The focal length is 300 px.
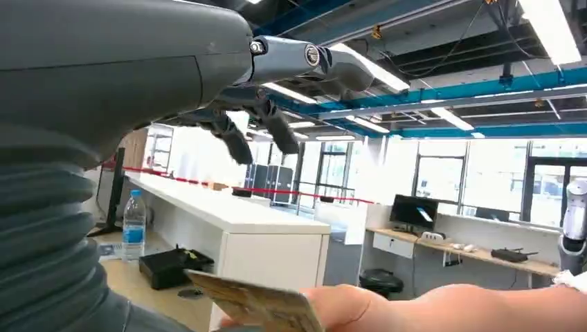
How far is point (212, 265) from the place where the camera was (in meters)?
0.867

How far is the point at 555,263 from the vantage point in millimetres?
1999
